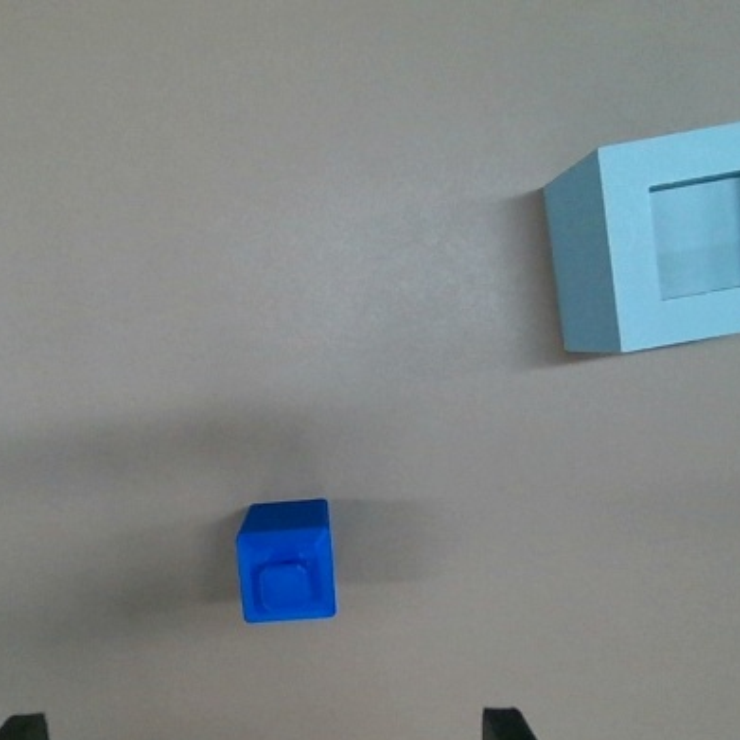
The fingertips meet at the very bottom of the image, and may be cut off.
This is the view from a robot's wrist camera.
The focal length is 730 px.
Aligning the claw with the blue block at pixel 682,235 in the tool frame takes 7 inches to the right and 5 inches up.
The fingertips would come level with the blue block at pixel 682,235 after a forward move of 8 inches.
